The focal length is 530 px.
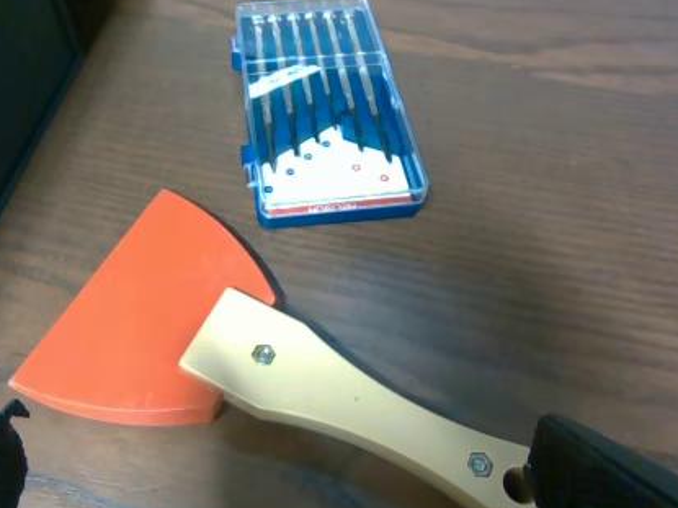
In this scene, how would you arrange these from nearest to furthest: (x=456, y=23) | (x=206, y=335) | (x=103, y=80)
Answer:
(x=206, y=335) < (x=103, y=80) < (x=456, y=23)

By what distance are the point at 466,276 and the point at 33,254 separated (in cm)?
17.6

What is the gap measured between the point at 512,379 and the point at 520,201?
0.082 m

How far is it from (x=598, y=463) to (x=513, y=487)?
9.9 centimetres

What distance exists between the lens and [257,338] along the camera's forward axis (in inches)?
7.08

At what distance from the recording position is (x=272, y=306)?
19.2cm

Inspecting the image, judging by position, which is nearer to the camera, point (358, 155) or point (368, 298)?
point (368, 298)

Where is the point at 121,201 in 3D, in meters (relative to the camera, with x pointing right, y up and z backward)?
(-0.094, 0.023, -0.220)

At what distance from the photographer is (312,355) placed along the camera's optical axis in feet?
0.586

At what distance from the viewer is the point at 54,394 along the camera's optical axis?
0.169m

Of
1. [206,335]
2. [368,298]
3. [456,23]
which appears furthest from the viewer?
[456,23]

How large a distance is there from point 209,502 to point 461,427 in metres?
0.084

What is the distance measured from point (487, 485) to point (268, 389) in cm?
7.2

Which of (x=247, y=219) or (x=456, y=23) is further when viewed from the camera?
(x=456, y=23)

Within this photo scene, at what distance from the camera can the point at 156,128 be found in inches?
9.58

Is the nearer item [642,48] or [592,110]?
[592,110]

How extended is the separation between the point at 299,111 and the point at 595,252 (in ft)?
0.463

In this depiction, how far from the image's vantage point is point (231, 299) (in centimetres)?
18.7

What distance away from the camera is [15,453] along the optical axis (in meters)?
0.087

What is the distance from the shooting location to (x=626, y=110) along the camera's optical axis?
10.91 inches

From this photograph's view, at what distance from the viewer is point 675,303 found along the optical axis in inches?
8.79

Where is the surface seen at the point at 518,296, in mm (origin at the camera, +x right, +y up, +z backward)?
(69, -17, -217)

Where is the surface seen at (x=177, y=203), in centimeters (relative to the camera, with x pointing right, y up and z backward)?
(-6.7, 2.1, -21.5)
